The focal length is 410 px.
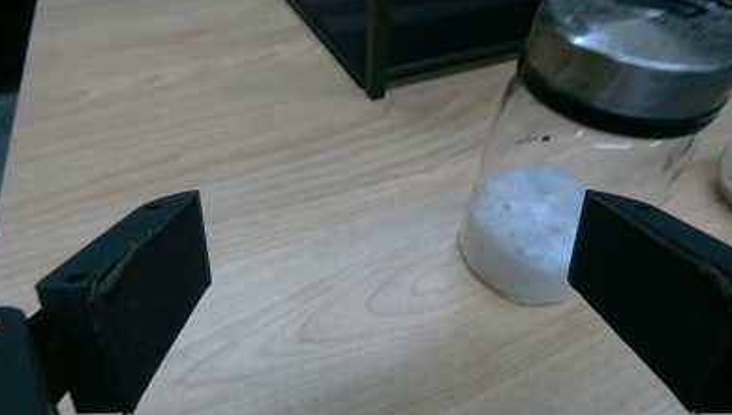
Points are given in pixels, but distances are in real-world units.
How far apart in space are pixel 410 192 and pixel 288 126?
0.113 m

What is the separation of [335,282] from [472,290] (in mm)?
76

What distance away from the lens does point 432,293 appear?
0.739 feet

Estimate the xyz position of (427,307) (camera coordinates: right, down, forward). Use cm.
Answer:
(3.3, 5.4, 22.0)

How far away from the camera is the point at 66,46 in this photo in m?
0.384

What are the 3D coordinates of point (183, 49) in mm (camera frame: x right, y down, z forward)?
(-178, -154, 391)

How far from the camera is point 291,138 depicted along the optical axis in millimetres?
308

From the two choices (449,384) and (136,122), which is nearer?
(449,384)

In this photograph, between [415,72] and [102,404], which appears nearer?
[102,404]

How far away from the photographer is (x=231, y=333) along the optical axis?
20.4 cm

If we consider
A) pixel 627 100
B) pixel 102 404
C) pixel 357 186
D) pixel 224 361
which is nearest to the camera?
pixel 102 404

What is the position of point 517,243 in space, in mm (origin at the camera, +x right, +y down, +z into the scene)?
(72, 17, 195)

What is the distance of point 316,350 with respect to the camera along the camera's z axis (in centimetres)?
20.2

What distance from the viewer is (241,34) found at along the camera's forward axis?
417 millimetres

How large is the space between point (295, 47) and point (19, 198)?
0.261 meters

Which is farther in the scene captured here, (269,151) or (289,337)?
(269,151)

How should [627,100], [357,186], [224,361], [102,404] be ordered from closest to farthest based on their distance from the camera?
[102,404] → [627,100] → [224,361] → [357,186]

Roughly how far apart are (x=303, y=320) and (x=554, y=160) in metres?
0.141

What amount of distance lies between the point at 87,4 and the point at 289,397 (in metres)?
0.490

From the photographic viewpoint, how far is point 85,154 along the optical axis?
283mm

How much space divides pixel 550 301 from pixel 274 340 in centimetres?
14.5

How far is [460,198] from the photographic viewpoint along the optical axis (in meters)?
0.271

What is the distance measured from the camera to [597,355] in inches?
8.15
